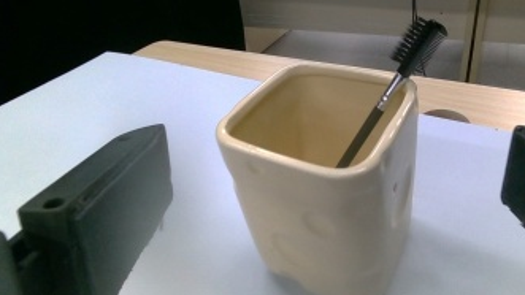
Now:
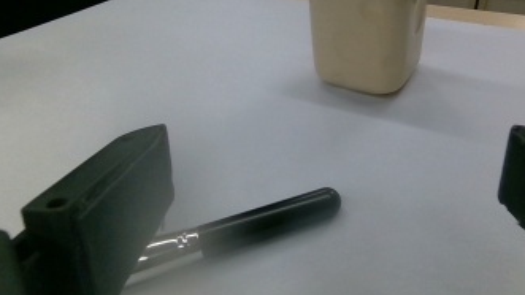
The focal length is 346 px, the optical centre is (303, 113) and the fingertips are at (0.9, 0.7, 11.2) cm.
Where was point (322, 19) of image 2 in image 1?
[253, 213]
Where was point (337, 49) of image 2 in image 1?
[280, 250]
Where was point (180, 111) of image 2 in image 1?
out of view
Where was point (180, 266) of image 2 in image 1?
out of view
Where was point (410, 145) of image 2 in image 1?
out of view
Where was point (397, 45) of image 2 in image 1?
[368, 260]
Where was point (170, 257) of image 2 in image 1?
out of view
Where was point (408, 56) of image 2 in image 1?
[388, 254]
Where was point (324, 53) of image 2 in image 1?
[265, 246]
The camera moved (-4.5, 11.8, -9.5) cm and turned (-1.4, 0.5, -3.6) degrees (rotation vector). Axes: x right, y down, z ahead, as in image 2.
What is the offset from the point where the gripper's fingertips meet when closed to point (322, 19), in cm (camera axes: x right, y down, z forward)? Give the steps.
In image 1: (253, 213)
Lens distortion: small
Corrected for the turn = (253, 213) rotated by (1.4, -0.5, 3.6) degrees = (244, 201)
Parallax in y = 201 - 19 = 182 px
Pixels from centre = 201 - 113 = 88 px
Depth = (focal length × move down - pixels from centre × move ahead) / parallax = (346 × 11.8 - 88 × (-9.5)) / 182 = (4082.8 - (-836)) / 182 = 4918.8 / 182 = 27.0 cm
Right of the camera = (x - centre x) × depth / focal length = (322 - 303) × 27.0 / 346 = 1.5 cm
Down from the camera = (y - centre y) × depth / focal length = (19 - 113) × 27.0 / 346 = -7.3 cm
From the fingertips = (right, down, depth) - fingertips = (1.5, -7.3, 27.0) - (0.9, 0.7, 11.2) = (0.6, -8.0, 15.8) cm
Between the fingers? no
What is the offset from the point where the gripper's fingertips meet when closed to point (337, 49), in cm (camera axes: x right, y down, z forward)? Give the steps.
In image 1: (280, 250)
Lens distortion: small
Corrected for the turn = (280, 250) rotated by (1.4, -0.5, 3.6) degrees = (269, 239)
Parallax in y = 239 - 49 = 190 px
Pixels from centre = 239 - 113 = 126 px
Depth = (focal length × move down - pixels from centre × move ahead) / parallax = (346 × 11.8 - 126 × (-9.5)) / 190 = (4082.8 - (-1197)) / 190 = 5279.8 / 190 = 27.8 cm
Right of the camera = (x - centre x) × depth / focal length = (337 - 303) × 27.8 / 346 = 2.7 cm
Down from the camera = (y - centre y) × depth / focal length = (49 - 113) × 27.8 / 346 = -5.1 cm
From the fingertips = (right, down, depth) - fingertips = (2.7, -5.1, 27.8) - (0.9, 0.7, 11.2) = (1.8, -5.8, 16.6) cm
Between the fingers? no
